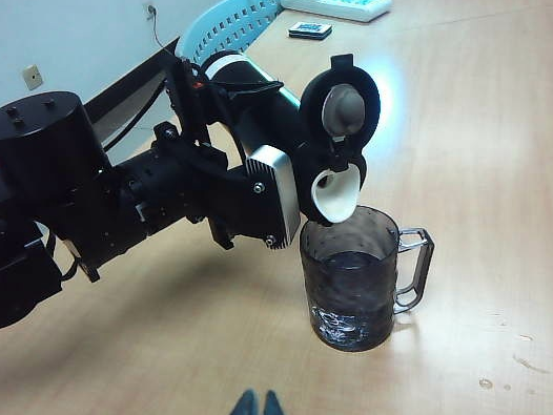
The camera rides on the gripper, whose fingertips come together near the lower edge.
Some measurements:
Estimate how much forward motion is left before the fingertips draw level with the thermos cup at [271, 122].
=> About 265 millimeters.
